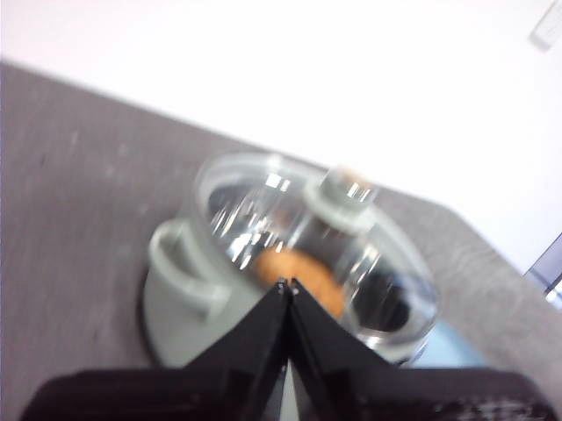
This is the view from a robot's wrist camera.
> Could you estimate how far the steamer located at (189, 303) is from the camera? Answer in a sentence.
Looking through the camera, the steamer located at (189, 303) is about 11.2 inches away.
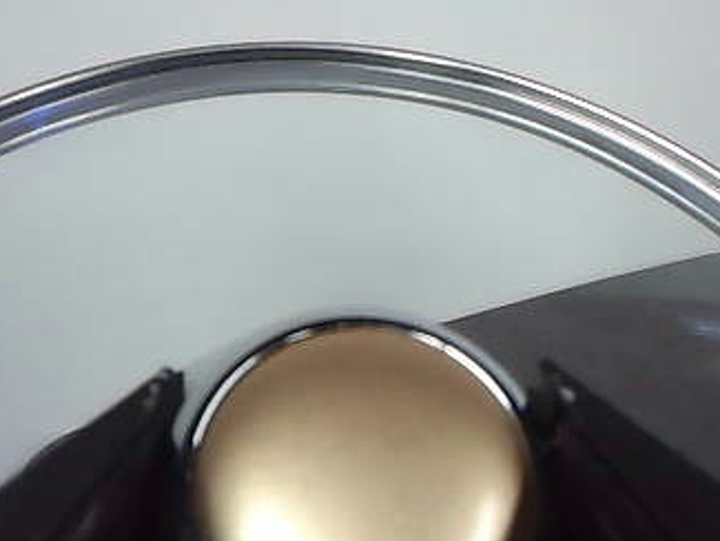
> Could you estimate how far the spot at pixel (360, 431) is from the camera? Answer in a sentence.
Looking through the camera, the spot at pixel (360, 431) is about 4.2 inches away.
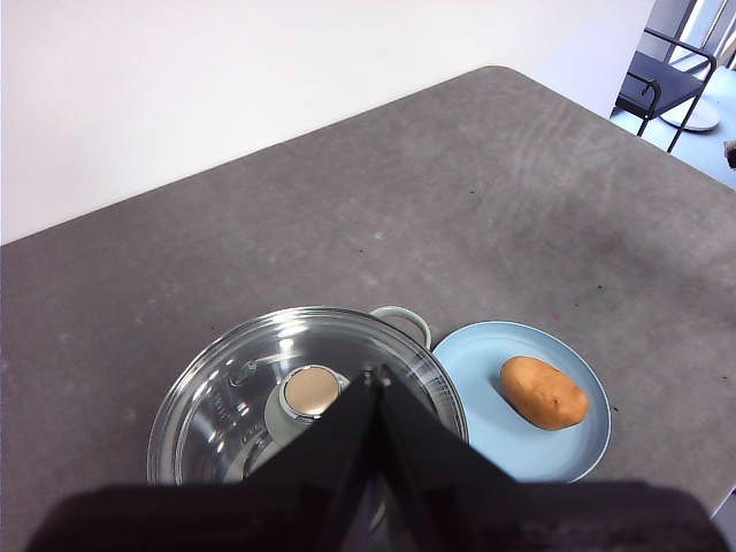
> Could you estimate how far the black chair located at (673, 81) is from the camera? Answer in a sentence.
Looking through the camera, the black chair located at (673, 81) is about 76.3 inches away.
